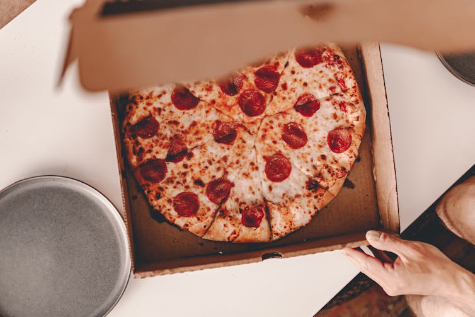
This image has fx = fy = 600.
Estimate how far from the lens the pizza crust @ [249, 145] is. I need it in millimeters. 860 mm.
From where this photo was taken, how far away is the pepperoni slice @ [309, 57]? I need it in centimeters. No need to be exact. 86 cm.
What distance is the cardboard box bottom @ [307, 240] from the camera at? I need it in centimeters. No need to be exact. 85 cm.
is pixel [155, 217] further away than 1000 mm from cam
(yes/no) No.
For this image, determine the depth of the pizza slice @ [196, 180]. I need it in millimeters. 844 mm.
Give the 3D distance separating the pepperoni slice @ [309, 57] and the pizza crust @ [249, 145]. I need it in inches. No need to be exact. 6 in.
